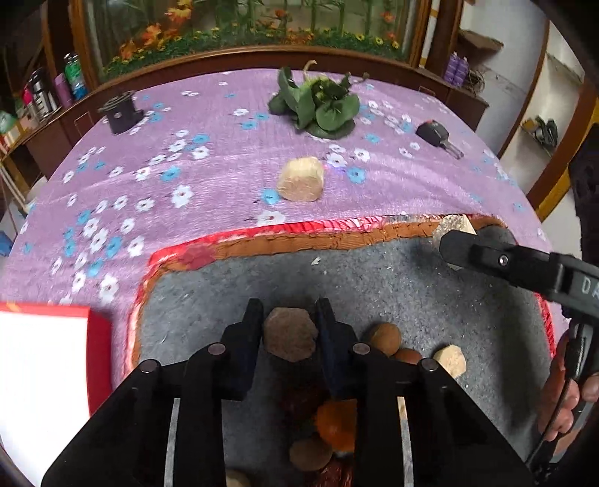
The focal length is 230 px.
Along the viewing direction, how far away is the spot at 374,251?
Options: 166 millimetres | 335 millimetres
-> 166 millimetres
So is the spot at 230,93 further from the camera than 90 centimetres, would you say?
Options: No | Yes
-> No
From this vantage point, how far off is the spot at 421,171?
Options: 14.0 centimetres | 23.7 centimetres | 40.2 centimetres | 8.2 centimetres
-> 23.7 centimetres
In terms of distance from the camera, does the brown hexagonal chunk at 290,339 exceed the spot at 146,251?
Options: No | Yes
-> No
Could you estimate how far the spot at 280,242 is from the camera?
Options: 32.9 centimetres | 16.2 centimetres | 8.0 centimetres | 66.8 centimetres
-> 16.2 centimetres
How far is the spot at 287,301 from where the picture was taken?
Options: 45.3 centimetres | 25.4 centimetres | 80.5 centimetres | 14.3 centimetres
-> 14.3 centimetres
